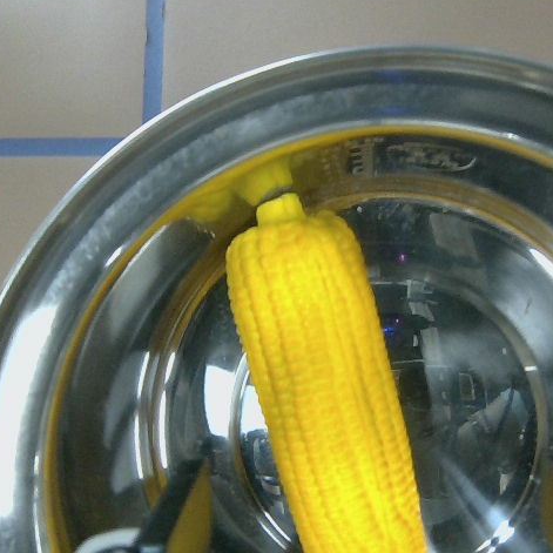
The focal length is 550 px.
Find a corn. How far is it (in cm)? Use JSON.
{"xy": [301, 295], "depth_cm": 18.1}
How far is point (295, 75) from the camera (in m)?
0.148
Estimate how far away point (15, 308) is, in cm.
15.2
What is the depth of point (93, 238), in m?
0.156
